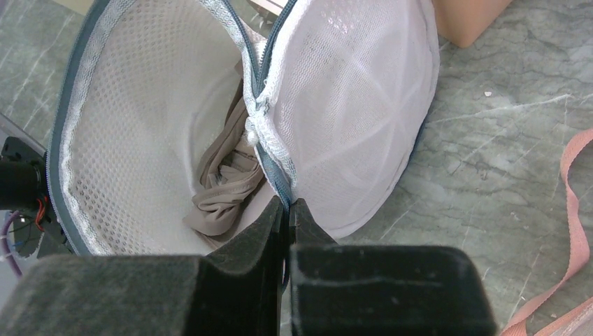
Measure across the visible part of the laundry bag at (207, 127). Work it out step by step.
Real span ≈ 21.8 cm
Endpoints: (54, 127), (420, 127)
Span in the image = 420 - 54 = 366 px
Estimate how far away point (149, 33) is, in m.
0.182
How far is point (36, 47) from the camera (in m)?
0.452
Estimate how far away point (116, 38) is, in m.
0.172
